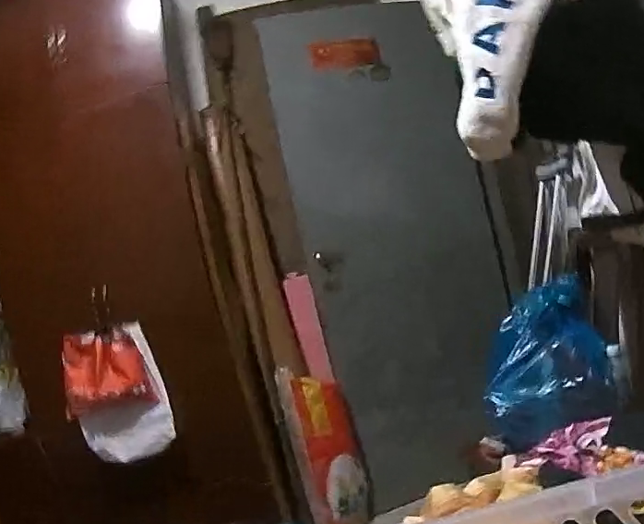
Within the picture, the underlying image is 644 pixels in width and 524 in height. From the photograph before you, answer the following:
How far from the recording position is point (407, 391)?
104.01 inches

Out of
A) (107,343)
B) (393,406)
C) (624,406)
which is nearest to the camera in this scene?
(624,406)

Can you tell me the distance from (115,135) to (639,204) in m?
1.743

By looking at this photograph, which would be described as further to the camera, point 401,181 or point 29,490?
point 401,181

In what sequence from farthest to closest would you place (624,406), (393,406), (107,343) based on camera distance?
(393,406)
(107,343)
(624,406)

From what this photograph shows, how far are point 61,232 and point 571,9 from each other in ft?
5.894

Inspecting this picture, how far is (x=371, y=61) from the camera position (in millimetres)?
2688

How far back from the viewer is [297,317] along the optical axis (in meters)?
2.702

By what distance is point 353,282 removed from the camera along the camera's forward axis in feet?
8.719

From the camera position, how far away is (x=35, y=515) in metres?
2.273

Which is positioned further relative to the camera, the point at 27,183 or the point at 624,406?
the point at 27,183

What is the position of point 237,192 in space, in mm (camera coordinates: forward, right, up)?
(2710, -339, 276)

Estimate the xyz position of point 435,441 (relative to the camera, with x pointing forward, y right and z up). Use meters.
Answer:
(2.628, 0.444, -0.707)

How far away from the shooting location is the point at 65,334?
2305 mm

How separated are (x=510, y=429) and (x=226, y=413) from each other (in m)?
1.159

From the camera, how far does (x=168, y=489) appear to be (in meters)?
2.291

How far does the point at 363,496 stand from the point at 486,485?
1.472 m

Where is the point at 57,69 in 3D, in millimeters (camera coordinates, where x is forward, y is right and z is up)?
(2314, -984, 713)

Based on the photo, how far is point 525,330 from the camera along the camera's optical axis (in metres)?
1.646

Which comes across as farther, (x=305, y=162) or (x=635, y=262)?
(x=305, y=162)

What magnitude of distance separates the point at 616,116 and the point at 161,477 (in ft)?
6.128

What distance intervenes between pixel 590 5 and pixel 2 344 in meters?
2.531

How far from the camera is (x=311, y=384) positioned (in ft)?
8.272
